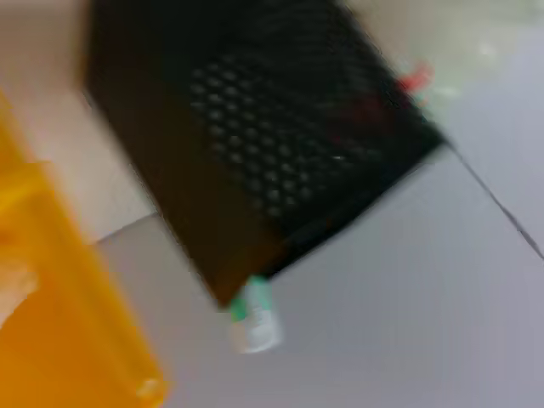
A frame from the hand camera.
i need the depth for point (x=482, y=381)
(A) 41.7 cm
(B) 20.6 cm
A
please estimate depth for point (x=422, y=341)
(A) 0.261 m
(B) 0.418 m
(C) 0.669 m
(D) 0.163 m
B
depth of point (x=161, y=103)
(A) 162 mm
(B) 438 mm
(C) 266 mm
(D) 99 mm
A
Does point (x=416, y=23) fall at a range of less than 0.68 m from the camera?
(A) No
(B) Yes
B
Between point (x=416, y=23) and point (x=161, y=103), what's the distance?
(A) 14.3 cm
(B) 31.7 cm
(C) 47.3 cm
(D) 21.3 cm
D
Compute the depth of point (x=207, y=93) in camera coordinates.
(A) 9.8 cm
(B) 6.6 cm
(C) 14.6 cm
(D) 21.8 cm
C
